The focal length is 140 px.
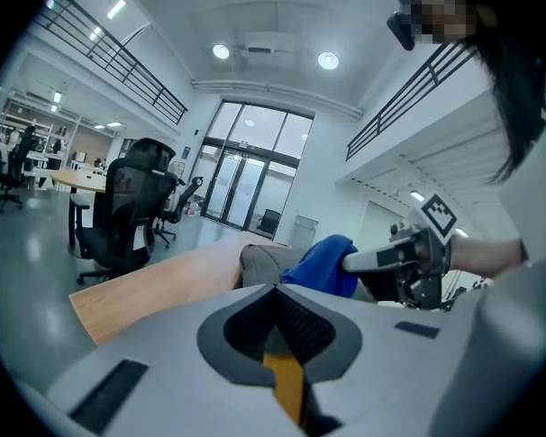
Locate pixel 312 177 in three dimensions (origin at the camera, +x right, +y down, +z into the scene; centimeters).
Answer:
(116.3, -123.0, 386.0)

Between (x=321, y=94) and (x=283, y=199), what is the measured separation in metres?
3.609

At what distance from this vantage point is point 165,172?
68.2 centimetres

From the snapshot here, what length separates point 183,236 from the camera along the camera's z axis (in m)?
2.277

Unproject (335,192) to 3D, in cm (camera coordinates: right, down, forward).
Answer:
(187.1, -77.9, 382.5)

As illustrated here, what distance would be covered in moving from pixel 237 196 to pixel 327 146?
10.787ft

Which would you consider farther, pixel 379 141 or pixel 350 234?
pixel 350 234

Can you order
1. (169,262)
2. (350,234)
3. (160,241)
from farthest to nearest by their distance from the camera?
(350,234) → (160,241) → (169,262)

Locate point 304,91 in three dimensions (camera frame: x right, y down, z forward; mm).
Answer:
(996, -3943, 3241)

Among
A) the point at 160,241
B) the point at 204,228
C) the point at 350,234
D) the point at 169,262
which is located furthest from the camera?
the point at 350,234

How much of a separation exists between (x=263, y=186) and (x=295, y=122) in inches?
100.38

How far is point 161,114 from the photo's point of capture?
2.950 meters

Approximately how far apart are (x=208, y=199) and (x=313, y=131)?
4.120m

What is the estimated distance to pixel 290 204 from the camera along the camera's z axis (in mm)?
3928

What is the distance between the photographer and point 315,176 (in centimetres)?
385.2

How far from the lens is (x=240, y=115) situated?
427.3 centimetres

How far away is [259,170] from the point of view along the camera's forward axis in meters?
4.263

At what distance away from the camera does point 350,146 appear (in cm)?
357.4

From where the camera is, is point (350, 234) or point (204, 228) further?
point (350, 234)

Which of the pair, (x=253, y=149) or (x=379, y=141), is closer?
(x=379, y=141)

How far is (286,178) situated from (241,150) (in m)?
1.851

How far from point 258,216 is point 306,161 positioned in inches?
89.36

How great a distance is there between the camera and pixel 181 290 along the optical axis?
263mm
